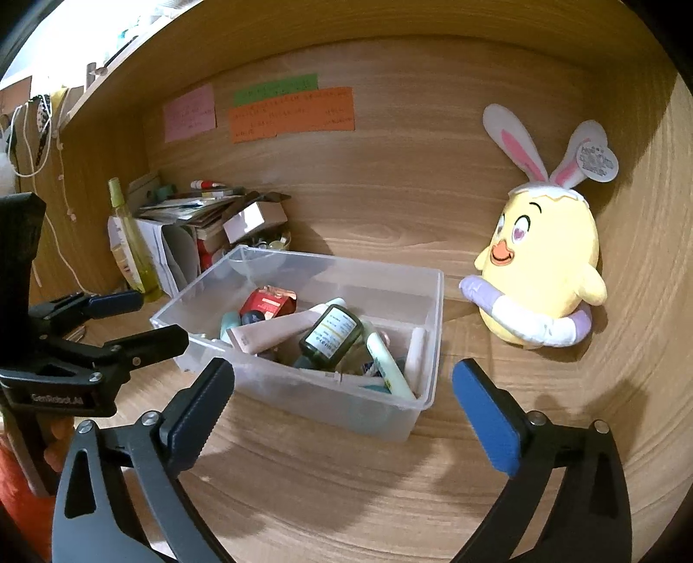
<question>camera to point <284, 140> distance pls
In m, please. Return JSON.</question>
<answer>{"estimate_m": 0.347}</answer>
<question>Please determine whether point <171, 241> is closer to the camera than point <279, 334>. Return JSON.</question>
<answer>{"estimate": false}</answer>
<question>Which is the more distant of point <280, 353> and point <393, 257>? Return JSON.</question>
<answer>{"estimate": "point <393, 257>"}</answer>
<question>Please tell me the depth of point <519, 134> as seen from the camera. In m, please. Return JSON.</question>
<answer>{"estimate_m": 0.215}</answer>
